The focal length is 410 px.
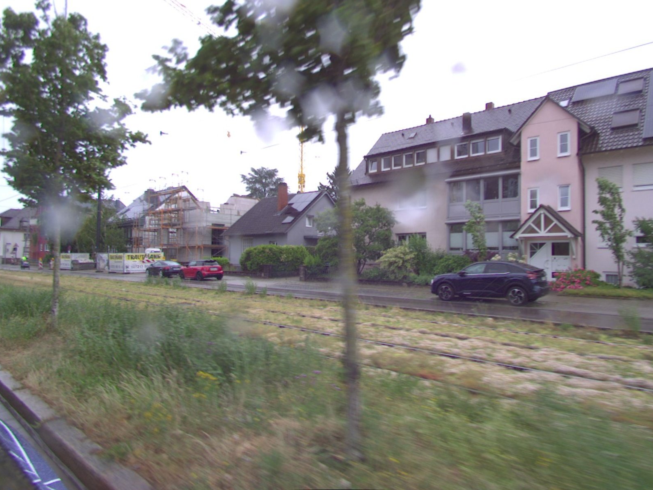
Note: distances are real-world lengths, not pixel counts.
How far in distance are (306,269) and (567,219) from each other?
15616 millimetres

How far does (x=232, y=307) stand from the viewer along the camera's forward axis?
1255 centimetres

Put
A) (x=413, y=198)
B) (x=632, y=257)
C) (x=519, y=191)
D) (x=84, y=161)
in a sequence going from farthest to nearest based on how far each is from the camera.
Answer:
1. (x=413, y=198)
2. (x=519, y=191)
3. (x=632, y=257)
4. (x=84, y=161)

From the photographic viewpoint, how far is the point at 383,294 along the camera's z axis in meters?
18.9

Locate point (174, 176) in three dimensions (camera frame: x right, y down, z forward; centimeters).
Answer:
(-1728, -758, 4715)

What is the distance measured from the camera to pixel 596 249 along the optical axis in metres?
20.1

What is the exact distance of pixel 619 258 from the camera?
16.4m

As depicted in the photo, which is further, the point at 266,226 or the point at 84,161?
the point at 266,226

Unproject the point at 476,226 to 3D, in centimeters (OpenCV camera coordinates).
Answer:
(781, -92, 2086)

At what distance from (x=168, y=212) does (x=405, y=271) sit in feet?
110

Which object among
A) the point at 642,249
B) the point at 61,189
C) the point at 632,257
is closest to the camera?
the point at 61,189

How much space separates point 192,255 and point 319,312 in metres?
38.7

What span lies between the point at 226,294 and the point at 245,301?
2.86 metres

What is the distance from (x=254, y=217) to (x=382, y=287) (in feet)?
73.4

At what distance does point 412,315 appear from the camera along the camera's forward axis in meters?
11.1

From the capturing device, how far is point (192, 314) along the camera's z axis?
11691mm

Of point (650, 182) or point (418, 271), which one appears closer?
point (650, 182)

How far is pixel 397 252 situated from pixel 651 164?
508 inches

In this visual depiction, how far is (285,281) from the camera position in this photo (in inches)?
1147

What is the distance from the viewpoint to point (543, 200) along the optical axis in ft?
69.2

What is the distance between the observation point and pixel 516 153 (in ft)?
75.3

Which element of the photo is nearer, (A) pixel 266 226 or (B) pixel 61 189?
(B) pixel 61 189

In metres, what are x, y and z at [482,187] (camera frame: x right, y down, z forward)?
(9.11, -3.28, 23.44)
